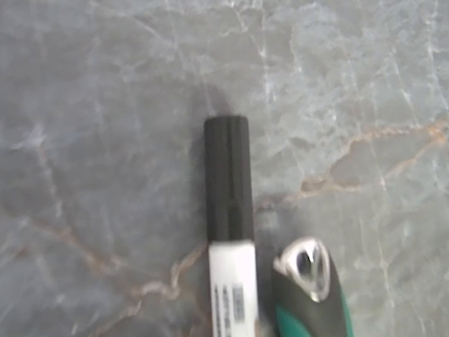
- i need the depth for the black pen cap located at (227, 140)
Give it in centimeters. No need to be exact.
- About 11 cm.
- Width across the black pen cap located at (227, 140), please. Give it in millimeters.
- About 13 mm.
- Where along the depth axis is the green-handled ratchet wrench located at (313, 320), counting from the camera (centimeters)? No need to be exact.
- About 11 cm.
